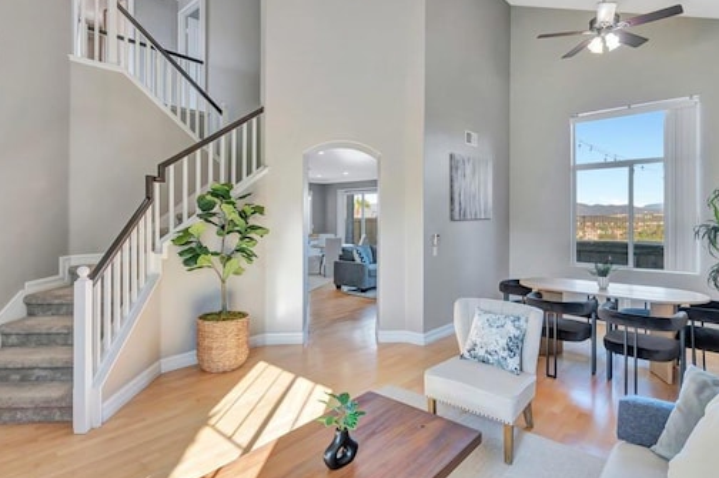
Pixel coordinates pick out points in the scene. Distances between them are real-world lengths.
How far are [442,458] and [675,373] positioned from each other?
314 cm

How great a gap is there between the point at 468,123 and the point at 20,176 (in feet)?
16.3

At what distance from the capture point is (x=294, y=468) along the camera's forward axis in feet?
6.05

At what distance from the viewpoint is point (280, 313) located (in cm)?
481

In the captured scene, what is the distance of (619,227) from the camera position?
552 centimetres

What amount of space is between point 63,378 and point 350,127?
3612 mm

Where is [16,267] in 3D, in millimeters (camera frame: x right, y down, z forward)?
(-3135, 251, 3855)

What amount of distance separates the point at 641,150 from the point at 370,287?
199 inches

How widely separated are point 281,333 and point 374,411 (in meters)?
2.65

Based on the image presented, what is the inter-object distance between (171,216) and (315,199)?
1036 cm

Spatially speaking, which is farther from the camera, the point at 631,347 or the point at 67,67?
the point at 67,67

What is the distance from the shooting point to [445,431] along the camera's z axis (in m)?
2.12

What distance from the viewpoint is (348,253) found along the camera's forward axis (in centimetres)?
852

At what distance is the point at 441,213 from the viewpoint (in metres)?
5.02

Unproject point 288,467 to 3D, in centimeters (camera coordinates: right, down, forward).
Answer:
(-31, 99, 185)

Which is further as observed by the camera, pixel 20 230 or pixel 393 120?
pixel 393 120

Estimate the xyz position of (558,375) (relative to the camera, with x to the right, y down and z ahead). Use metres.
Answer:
(1.90, 1.29, 3.91)

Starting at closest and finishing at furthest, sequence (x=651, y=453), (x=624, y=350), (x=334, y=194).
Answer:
(x=651, y=453)
(x=624, y=350)
(x=334, y=194)

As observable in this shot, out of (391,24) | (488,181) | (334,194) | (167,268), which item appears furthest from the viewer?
(334,194)

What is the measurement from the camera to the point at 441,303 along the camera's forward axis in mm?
5108

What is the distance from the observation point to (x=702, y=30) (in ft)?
15.1

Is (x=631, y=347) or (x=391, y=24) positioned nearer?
(x=631, y=347)

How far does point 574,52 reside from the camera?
404 cm
